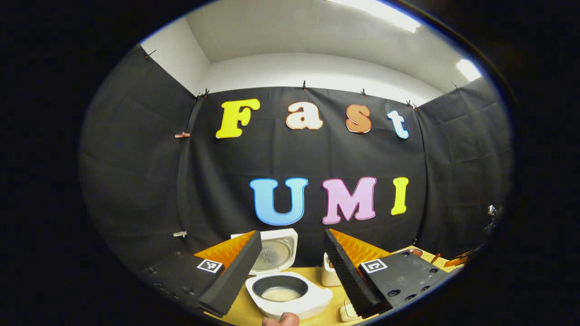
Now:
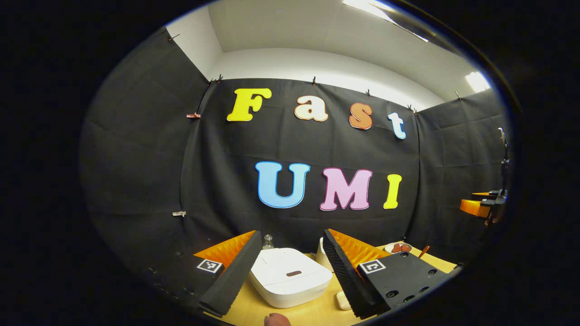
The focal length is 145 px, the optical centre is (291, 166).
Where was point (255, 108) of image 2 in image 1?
[244, 122]
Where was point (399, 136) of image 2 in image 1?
[401, 136]
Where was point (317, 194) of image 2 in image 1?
[318, 208]
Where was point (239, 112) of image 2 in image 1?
[228, 128]
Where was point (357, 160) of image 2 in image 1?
[359, 166]
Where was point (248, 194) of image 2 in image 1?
[246, 211]
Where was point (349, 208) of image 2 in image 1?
[354, 219]
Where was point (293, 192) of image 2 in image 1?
[292, 208]
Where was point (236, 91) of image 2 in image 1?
[223, 105]
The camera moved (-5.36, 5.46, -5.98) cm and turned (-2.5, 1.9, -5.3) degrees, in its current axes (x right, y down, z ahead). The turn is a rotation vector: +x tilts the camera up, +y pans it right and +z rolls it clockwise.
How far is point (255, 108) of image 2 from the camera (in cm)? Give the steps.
Match in image 1: (244, 122)
Lens distortion: too large to triangulate
Depth by eye ~ 89.5 cm
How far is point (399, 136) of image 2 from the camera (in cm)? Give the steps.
Match in image 1: (401, 136)
Lens distortion: too large to triangulate
Depth by eye ~ 86.7 cm
